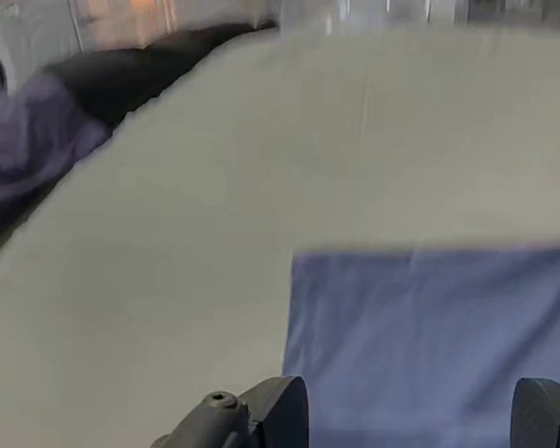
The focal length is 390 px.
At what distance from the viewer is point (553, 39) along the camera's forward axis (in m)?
0.732

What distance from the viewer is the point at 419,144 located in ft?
1.453

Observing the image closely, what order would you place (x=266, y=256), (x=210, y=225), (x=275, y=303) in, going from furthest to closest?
(x=210, y=225)
(x=266, y=256)
(x=275, y=303)

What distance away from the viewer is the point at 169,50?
77.1 cm

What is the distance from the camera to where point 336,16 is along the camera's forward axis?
327.6cm

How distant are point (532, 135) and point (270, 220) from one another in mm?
350

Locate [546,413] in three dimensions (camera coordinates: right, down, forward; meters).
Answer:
(0.062, 0.049, 0.073)

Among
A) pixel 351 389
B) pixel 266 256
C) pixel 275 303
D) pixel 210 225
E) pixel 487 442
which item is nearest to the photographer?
pixel 487 442

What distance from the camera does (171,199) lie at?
456mm

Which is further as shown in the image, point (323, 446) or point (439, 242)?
point (439, 242)

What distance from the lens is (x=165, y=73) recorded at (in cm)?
73.9

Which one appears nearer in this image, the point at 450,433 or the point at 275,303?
the point at 450,433

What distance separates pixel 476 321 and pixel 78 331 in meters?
0.346

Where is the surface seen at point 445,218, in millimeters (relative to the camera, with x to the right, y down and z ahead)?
(154, -5, 341)

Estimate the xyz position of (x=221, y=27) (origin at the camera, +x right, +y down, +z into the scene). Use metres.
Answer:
(-0.183, -0.508, 0.958)

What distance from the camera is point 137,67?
0.693 meters

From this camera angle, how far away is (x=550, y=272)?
26.6 centimetres

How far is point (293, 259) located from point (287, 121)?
0.268 metres

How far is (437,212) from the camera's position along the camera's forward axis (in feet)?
1.149

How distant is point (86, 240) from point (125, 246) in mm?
65

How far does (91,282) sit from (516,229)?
0.422 meters

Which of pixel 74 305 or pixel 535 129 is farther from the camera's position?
pixel 535 129

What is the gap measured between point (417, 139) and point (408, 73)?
0.239 metres
